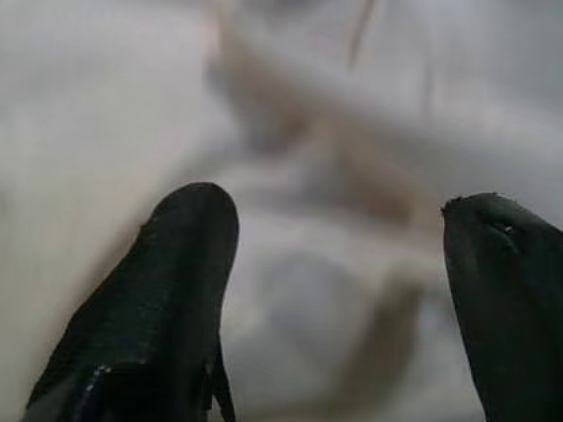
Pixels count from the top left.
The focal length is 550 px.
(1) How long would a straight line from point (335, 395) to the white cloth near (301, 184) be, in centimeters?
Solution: 5.4 cm
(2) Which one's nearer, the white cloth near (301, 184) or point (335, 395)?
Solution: point (335, 395)
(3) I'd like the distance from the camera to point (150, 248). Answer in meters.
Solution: 0.075 m
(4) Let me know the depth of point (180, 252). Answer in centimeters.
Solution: 7.5 cm
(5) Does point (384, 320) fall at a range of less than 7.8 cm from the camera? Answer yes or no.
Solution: no
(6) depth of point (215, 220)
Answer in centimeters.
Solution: 8.9 cm
